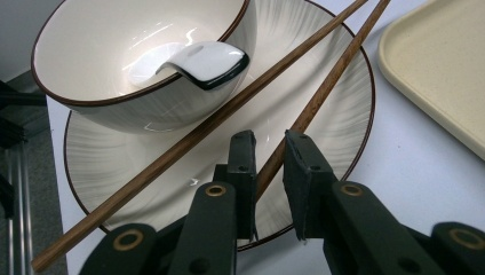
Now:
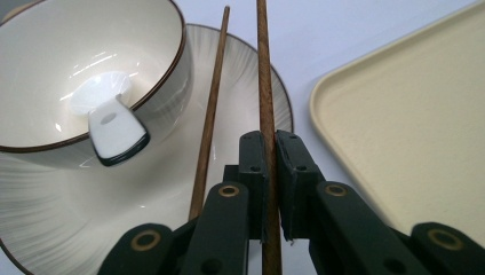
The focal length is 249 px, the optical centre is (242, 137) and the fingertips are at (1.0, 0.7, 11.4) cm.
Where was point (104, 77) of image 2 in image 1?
[161, 49]
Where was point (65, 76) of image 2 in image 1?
[126, 47]
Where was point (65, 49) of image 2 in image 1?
[125, 20]
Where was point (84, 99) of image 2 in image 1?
[142, 69]
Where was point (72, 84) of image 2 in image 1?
[132, 55]
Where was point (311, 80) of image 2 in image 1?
[376, 31]
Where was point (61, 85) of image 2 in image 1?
[122, 56]
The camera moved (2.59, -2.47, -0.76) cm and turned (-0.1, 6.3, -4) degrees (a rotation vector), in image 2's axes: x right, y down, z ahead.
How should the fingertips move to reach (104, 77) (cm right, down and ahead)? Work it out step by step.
Same point in image 1: (161, 49)
Lens distortion: small
Without the rotation = (161, 49) rotated by (0.1, -6.3, 4) degrees = (136, 38)
Shift in y = 38 - 77 = -39 px
Pixels from centre = 38 - 137 = -99 px
Depth = (focal length × move down - pixels from centre × move ahead) / shift = (249 × (-2.47) - (-99) × (-0.76)) / (-39) = (-615.03 - 75.24) / (-39) = -690.27 / (-39) = 17.7 cm
Right of the camera = (x - centre x) × depth / focal length = (104 - 242) × 17.7 / 249 = -9.8 cm
Down from the camera = (y - centre y) × depth / focal length = (77 - 137) × 17.7 / 249 = -4.3 cm
From the fingertips = (right, down, depth) - fingertips = (-9.8, -4.3, 17.7) - (1.0, 0.7, 11.4) = (-10.8, -5.0, 6.3) cm
If I closed now, would that point be between the fingertips? no
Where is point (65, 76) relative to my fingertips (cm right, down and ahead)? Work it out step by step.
Same point in image 1: (126, 47)
Lens distortion: small
Without the rotation = (126, 47) rotated by (0.1, -6.3, 4) degrees = (98, 32)
Shift in y = 32 - 76 = -44 px
Pixels from centre = 32 - 137 = -105 px
Depth = (focal length × move down - pixels from centre × move ahead) / shift = (249 × (-2.47) - (-105) × (-0.76)) / (-44) = (-615.03 - 79.8) / (-44) = -694.83 / (-44) = 15.8 cm
Right of the camera ≈ -11.4 cm
Down from the camera ≈ -3.9 cm
From the fingertips = (right, down, depth) - fingertips = (-11.4, -3.9, 15.8) - (1.0, 0.7, 11.4) = (-12.4, -4.6, 4.4) cm
If I closed now, would that point be between the fingertips? no
